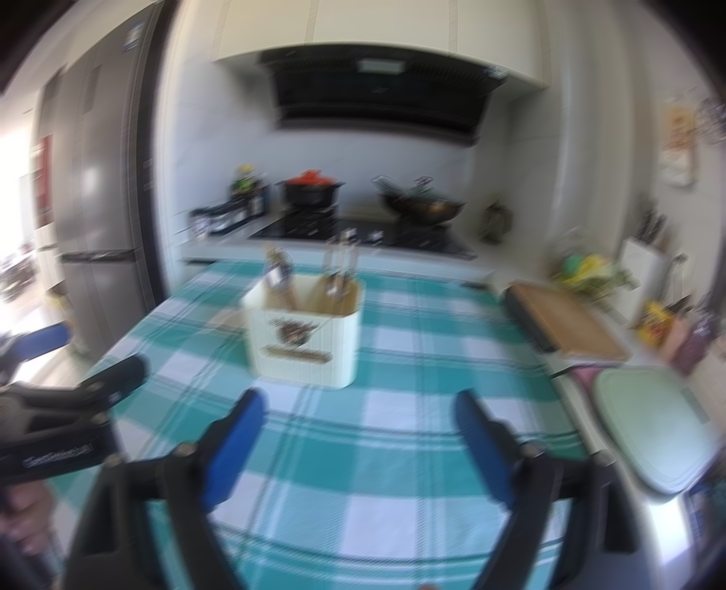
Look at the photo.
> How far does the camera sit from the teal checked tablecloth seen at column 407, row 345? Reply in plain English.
The range from the camera to the teal checked tablecloth seen at column 407, row 345 is 509 mm.
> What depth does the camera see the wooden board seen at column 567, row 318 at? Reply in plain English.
The camera is separated from the wooden board seen at column 567, row 318 by 490 mm.
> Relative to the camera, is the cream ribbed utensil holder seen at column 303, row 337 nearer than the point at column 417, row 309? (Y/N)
Y
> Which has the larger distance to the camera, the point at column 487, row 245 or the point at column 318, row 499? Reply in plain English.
Of the point at column 487, row 245 and the point at column 318, row 499, the one farther from the camera is the point at column 487, row 245.
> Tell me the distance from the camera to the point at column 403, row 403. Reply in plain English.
From the viewpoint of this photo, the point at column 403, row 403 is 386 mm away.
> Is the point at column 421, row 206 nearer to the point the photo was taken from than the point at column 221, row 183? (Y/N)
Y
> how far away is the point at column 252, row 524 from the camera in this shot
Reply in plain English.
From the lens, the point at column 252, row 524 is about 210 mm away.
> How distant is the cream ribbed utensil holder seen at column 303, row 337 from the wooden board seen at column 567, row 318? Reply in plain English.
A straight line from the wooden board seen at column 567, row 318 to the cream ribbed utensil holder seen at column 303, row 337 would be 552 mm long.
